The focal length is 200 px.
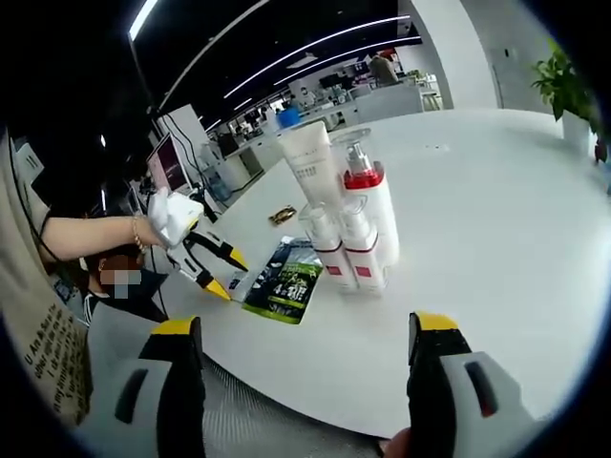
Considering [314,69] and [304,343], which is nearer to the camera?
[304,343]

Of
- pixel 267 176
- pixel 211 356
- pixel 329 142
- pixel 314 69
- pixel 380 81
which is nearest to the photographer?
pixel 329 142

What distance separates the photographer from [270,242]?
15.86 inches

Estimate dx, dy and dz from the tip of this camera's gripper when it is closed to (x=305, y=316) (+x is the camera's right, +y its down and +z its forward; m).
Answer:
(-0.009, 0.054, 0.104)

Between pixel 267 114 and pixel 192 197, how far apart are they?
259.2 cm

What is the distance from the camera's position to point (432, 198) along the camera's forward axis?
0.29m

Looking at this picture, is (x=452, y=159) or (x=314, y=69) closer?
(x=452, y=159)

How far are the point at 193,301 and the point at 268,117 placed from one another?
293.2cm

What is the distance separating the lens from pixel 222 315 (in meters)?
0.29

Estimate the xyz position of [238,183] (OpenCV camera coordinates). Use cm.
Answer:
(-116.8, -78.2, 336.5)

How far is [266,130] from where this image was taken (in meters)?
2.78

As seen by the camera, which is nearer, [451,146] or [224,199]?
[451,146]

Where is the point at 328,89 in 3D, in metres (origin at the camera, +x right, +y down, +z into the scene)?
(0.569, -3.218, 3.835)

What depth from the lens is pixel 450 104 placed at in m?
1.58

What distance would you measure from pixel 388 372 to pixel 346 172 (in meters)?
0.20

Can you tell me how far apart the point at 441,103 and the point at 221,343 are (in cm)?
310.0

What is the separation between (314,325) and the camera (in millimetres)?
215

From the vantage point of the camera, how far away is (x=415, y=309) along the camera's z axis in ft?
0.57

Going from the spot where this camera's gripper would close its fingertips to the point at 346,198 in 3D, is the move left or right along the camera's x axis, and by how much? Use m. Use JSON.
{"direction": "right", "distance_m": 0.025}

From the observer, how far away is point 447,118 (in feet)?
1.91

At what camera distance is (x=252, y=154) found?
3.28 meters

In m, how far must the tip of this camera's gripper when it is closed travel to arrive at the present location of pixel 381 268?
0.09

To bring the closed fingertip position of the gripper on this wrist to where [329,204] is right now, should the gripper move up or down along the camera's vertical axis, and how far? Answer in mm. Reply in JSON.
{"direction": "up", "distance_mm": 81}

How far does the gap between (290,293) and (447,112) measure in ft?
3.38

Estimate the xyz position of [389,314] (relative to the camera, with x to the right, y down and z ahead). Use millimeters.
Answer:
(90, 92, 187)

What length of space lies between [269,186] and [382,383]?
26.51 inches

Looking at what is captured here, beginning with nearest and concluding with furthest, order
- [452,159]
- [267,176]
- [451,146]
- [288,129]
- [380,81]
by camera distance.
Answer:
[452,159] → [451,146] → [267,176] → [288,129] → [380,81]
